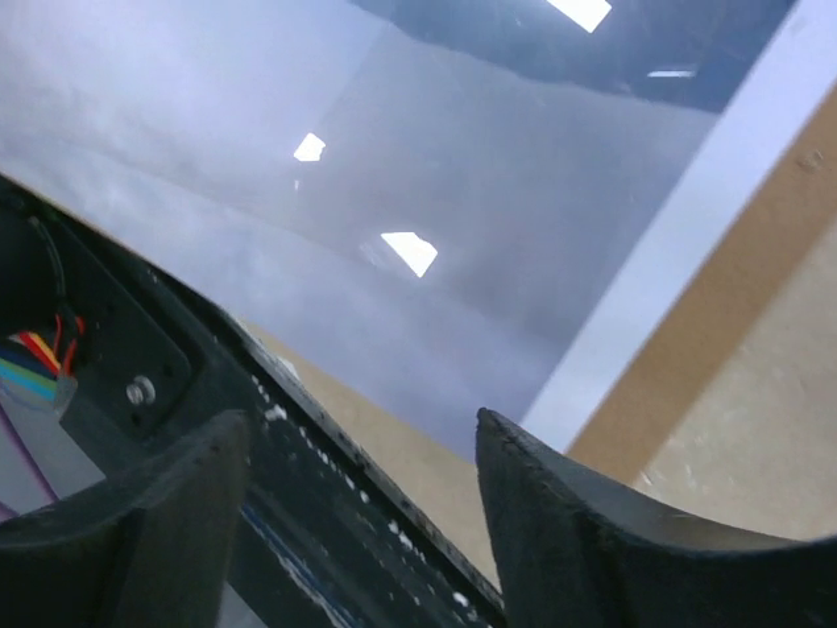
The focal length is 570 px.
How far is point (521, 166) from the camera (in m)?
0.166
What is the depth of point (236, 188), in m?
0.212
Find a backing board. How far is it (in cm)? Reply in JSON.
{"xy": [708, 304], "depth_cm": 15.7}
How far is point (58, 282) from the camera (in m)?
0.260
